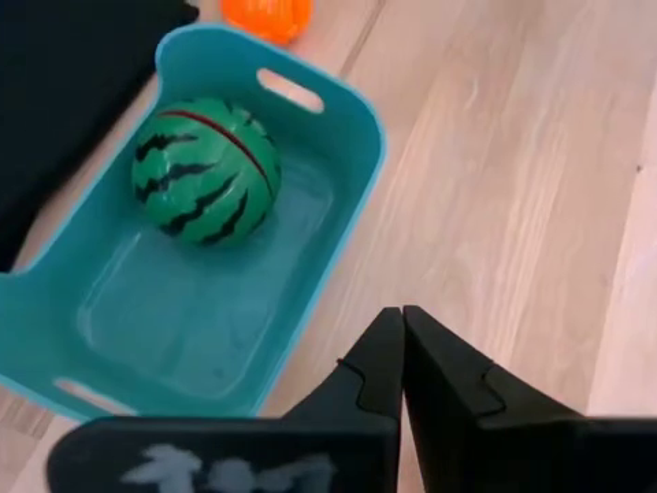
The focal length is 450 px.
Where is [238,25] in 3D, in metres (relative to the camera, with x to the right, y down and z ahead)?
(-0.047, -0.116, 0.236)

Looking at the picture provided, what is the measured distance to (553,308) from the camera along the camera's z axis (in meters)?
0.230

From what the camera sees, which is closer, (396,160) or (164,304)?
(164,304)

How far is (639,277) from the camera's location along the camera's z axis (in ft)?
0.787

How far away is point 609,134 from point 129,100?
0.276m

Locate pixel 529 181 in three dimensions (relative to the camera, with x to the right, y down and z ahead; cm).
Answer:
(11.5, -3.7, 24.8)

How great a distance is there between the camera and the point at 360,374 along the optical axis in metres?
0.068

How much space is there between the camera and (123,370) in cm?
19.5

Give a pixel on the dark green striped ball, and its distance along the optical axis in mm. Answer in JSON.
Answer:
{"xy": [205, 167], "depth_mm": 165}

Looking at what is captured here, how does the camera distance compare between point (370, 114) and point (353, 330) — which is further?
point (353, 330)

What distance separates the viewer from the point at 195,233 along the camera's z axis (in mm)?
178

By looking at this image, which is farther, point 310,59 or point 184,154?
point 310,59

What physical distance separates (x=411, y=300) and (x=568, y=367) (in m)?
0.090

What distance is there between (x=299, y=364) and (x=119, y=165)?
11.6 cm

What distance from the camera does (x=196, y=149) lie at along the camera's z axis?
165 mm

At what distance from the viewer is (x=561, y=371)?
0.221 m

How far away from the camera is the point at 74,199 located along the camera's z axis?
21.7 centimetres

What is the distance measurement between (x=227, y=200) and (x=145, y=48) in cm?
11.5
